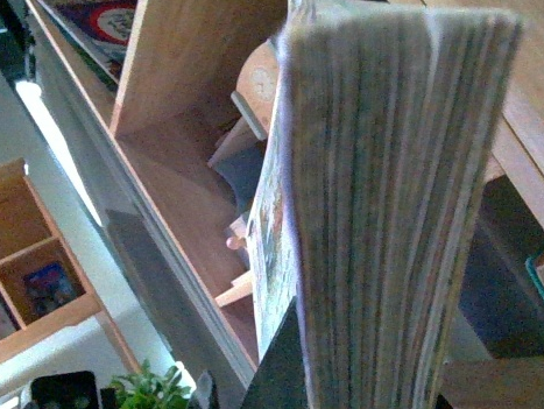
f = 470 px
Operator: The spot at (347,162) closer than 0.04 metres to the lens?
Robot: no
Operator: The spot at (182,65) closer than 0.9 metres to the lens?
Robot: yes
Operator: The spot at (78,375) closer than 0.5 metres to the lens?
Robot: yes
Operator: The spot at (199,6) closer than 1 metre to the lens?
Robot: yes
